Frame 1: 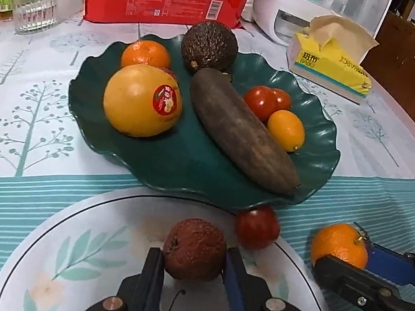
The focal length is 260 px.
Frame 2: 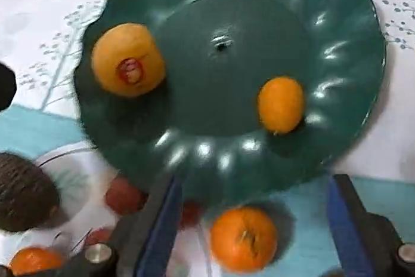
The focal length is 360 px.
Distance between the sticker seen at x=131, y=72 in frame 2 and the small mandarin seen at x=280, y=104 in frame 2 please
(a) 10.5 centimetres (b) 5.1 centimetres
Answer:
a
